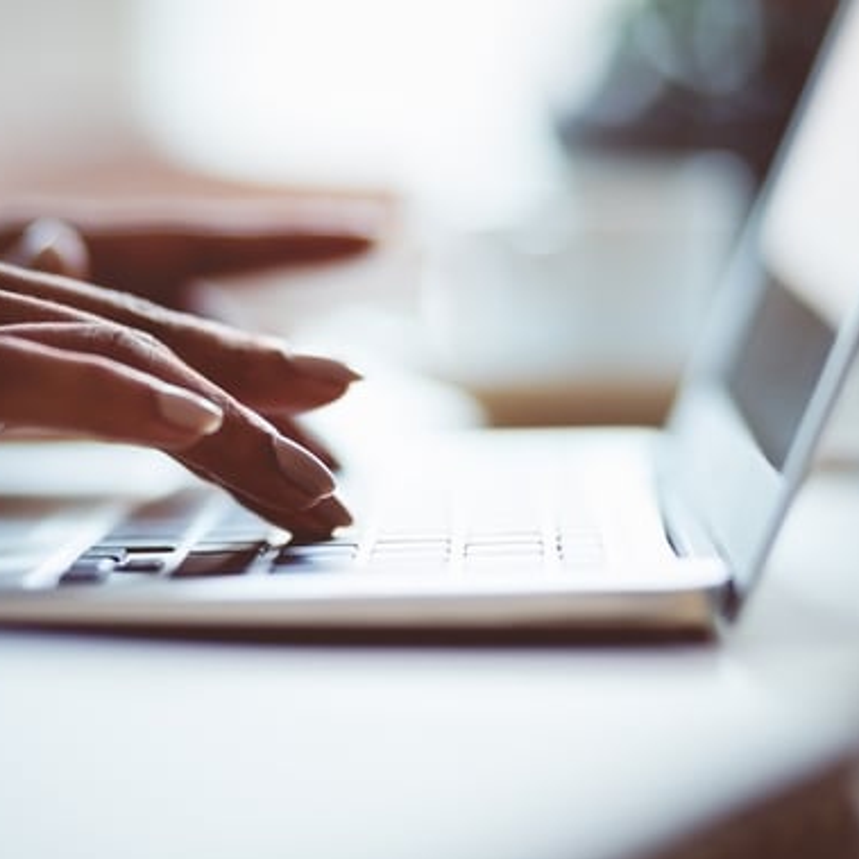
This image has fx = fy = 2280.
What's the overall length of the keyboard key @ (218, 563)?
1.6 centimetres
What distance is the laptop keyboard @ (361, 547) from the camera at?
a) 87.9 centimetres
b) 42.6 centimetres
b
Give me the depth of the keyboard key @ (218, 563).
a) 58.3 centimetres
b) 41.3 centimetres
b
